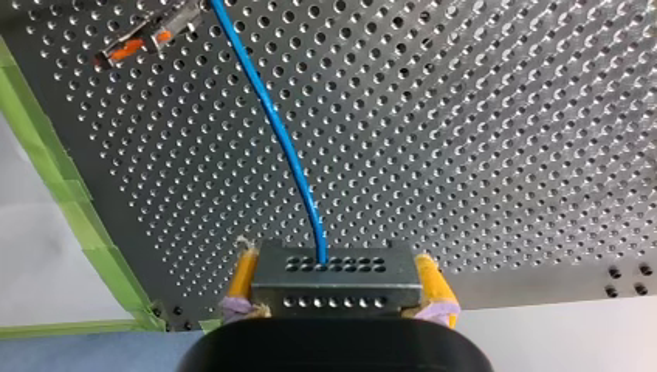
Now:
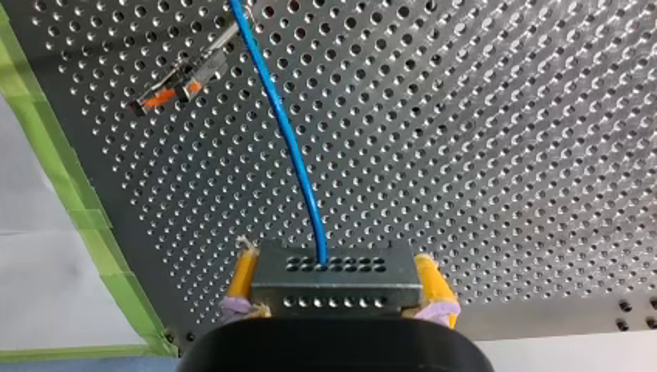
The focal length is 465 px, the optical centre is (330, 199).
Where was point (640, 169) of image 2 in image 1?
[633, 132]
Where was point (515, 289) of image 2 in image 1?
[504, 256]
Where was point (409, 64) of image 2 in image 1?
[397, 22]
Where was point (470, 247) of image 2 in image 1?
[459, 214]
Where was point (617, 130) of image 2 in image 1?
[610, 92]
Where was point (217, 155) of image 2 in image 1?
[198, 122]
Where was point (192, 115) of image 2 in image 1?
[171, 79]
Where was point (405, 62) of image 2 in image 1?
[392, 20]
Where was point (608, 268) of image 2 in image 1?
[598, 235]
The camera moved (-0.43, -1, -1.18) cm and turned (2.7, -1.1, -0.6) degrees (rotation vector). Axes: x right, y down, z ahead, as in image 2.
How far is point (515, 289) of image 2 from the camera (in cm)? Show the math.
In image 1: (504, 256)
Lens distortion: small
Without the rotation = (504, 256) rotated by (-2.7, 1.1, 0.6) degrees = (515, 281)
Disparity in y = 281 - 289 = -8 px, too small to triangulate
Estimated depth ≈ 49.5 cm
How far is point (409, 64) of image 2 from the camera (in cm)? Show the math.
In image 1: (397, 22)
Lens distortion: small
Without the rotation = (397, 22) rotated by (-2.7, 1.1, 0.6) degrees = (407, 47)
Disparity in y = 47 - 64 = -17 px
Pixels from centre = 47 - 199 = -152 px
Depth = (focal length * move down - pixels from centre * move ahead) / disparity = (465 * (-1) - (-152) * (-1.18)) / (-17) = (-465 - 179.36) / (-17) = -644.36 / (-17) = 37.9 cm
